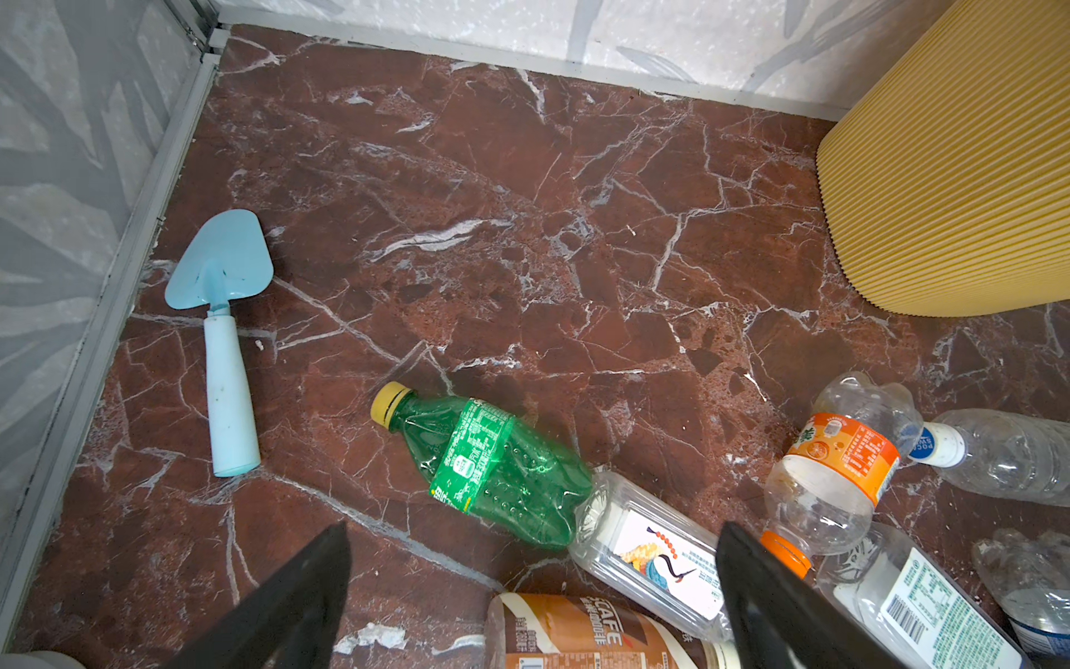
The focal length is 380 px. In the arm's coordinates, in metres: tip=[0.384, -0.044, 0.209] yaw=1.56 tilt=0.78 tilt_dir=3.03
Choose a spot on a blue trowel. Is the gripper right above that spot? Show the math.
Blue trowel: at (223, 324)
Spot straight below the gripper: (504, 496)
Error right in the image ≈ -0.199 m
Error up in the image ≈ 0.108 m
Image right, in the arm's axes = (cos(yaw), sin(yaw)) = (cos(1.56), sin(1.56)) = (0.011, 1.000)
Image up, in the arm's axes = (-sin(yaw), cos(yaw)) = (-1.000, 0.011)
Move = error right × image right + error up × image up = -0.199 × (0.011, 1.000) + 0.108 × (-1.000, 0.011) = (-0.110, -0.198) m
Target = tip + move = (0.384, -0.044) + (-0.110, -0.198) = (0.274, -0.242) m
Distance to move = √((-0.110)² + (-0.198)²) = 0.227 m
Lined up (within 0.02 m)? 0.227 ≥ 0.02, so no
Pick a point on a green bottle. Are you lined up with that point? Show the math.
Green bottle: at (492, 469)
Spot straight below the gripper: (504, 496)
Error right in the image ≈ -0.008 m
Error up in the image ≈ 0.016 m
Image right, in the arm's axes = (cos(yaw), sin(yaw)) = (cos(1.56), sin(1.56)) = (0.011, 1.000)
Image up, in the arm's axes = (-sin(yaw), cos(yaw)) = (-1.000, 0.011)
Move = error right × image right + error up × image up = -0.008 × (0.011, 1.000) + 0.016 × (-1.000, 0.011) = (-0.016, -0.008) m
Target = tip + move = (0.384, -0.044) + (-0.016, -0.008) = (0.368, -0.052) m
Distance to move = √((-0.016)² + (-0.008)²) = 0.018 m
Lined up (within 0.02 m)? 0.018 < 0.02, so yes
